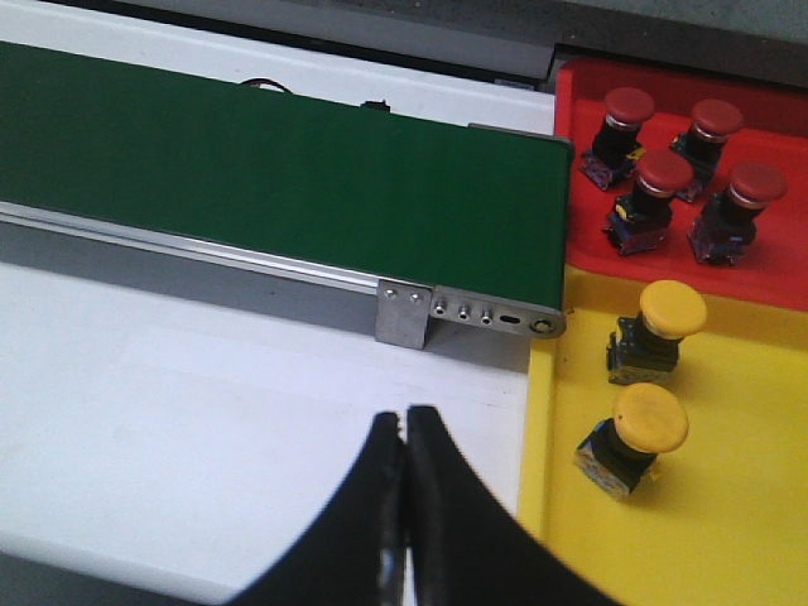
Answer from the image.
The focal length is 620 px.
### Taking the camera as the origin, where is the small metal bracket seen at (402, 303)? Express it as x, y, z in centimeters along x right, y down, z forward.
(0.1, 0.9, 38.4)

